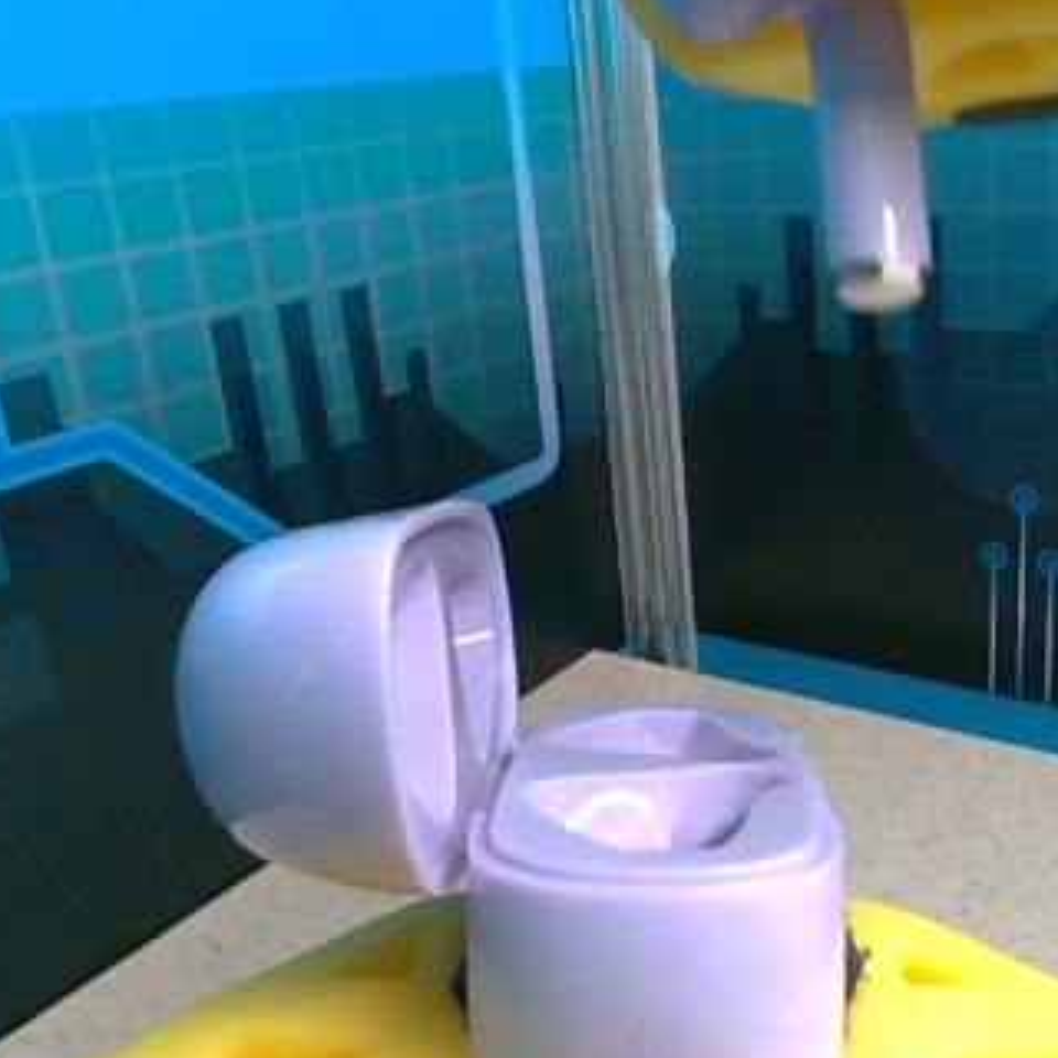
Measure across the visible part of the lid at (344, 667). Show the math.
Physical span ≈ 2.0 cm
Opposite edges: (327, 528), (372, 886)
Apparent span = √((372 − 327)² + (886 − 528)²) = 361 px
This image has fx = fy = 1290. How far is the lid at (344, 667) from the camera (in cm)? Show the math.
Depth = focal length × physical span / apparent span = 1290 × 2.0 / 361 = 7.1 cm
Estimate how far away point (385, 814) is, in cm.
6.7
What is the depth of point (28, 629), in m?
0.585
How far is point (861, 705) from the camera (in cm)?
84.8
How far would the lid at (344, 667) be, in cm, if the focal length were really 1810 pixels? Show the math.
Depth = focal length × physical span / apparent span = 1810 × 2.0 / 361 = 10.0 cm
